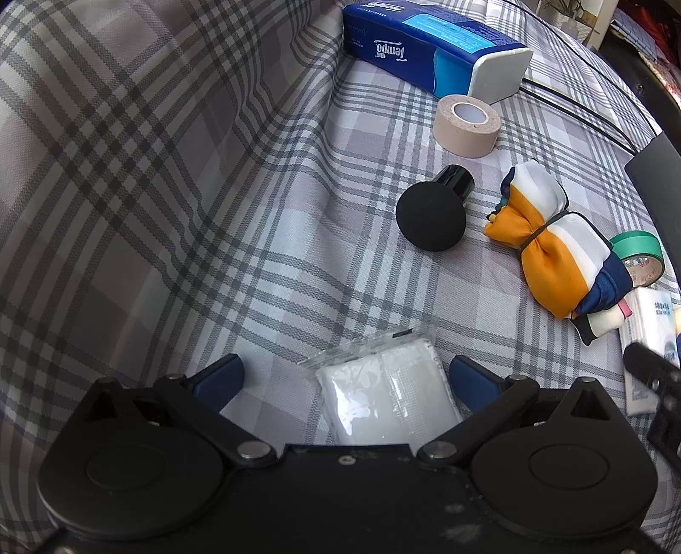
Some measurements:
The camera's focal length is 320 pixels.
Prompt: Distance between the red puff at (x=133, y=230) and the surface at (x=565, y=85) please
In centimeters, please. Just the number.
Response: No red puff in view

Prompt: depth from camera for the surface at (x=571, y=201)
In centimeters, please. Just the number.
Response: 19

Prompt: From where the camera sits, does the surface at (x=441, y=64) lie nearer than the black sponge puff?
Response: No

